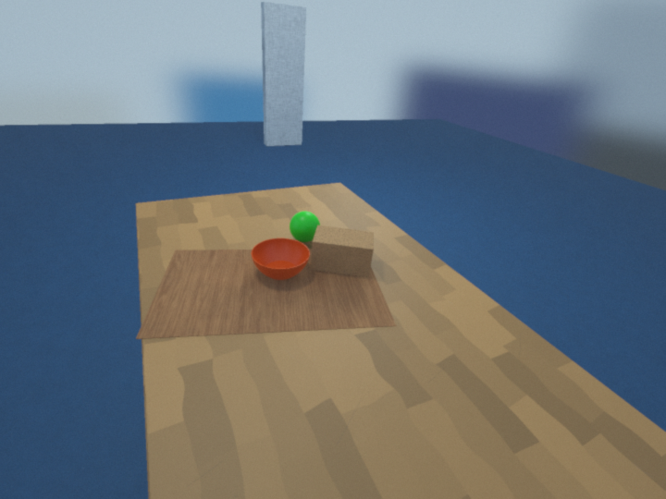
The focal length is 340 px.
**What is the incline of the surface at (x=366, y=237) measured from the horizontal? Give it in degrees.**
0

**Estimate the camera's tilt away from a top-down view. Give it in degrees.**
59

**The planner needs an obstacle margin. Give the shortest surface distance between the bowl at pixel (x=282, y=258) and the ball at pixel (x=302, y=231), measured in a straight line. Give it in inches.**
1.8

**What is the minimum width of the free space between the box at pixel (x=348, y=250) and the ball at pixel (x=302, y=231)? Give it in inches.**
0.9

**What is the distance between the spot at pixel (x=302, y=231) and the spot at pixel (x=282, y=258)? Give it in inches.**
3.1

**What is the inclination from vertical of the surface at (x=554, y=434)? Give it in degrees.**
90

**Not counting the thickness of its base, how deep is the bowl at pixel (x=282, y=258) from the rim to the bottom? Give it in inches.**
1.6

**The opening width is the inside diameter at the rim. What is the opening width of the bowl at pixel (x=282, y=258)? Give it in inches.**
4.4

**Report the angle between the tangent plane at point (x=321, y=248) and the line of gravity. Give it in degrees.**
1

